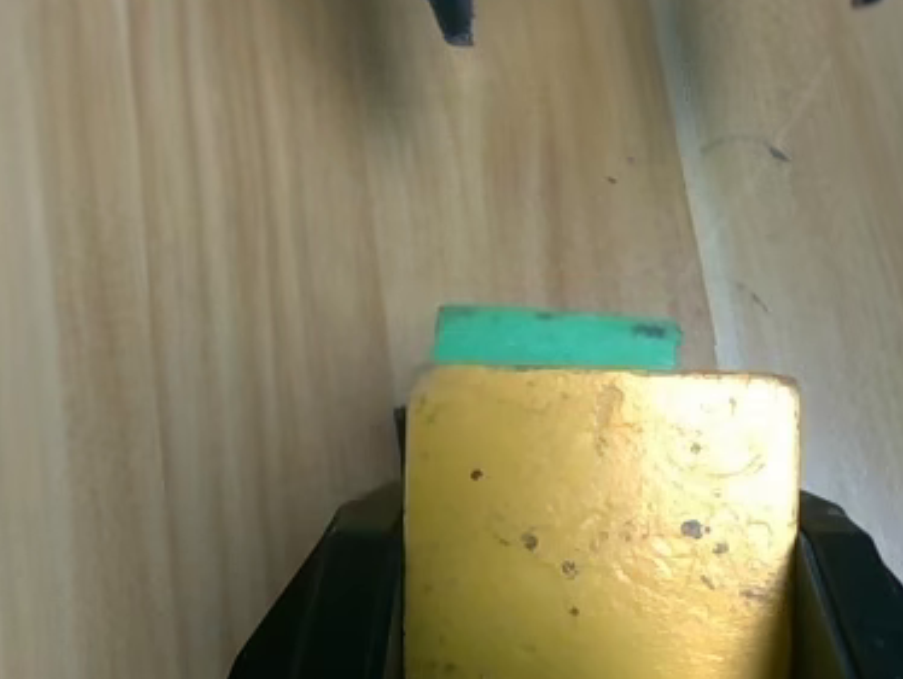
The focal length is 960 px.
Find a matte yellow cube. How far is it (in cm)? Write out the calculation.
Location: (599, 520)
Edge pixels: (406, 550), (790, 562)
Size in pixels = sqrt((790 - 406)**2 + (562 - 550)**2) = 384 px
True size ~ 4.0 cm
Depth = focal length * true size / size in pixels = 960 * 4.0 / 384 = 10.0 cm
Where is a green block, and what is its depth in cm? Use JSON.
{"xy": [476, 334], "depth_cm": 14.7}
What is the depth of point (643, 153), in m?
0.247
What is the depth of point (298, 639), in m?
0.088
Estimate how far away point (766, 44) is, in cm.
25.5
